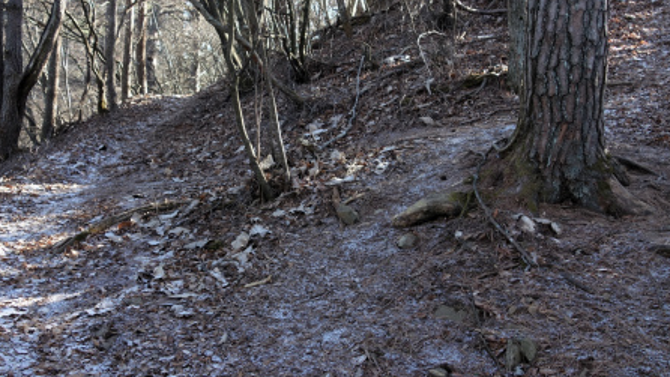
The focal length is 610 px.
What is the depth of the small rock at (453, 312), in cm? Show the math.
Opposite edges: (435, 310), (468, 317)
Real span ≈ 19.0 cm
Span in the image = √((468 - 435)² + (317 - 310)²) = 34 px
Distance = focal length · real span / span in the image = 610 · 19.0 / 34 = 340.9 cm
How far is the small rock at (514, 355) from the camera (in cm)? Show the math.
Opposite edges: (512, 338), (512, 372)
Real span ≈ 16.6 cm
Span in the image = 372 - 338 = 34 px
Distance = focal length · real span / span in the image = 610 · 16.6 / 34 = 297.8 cm
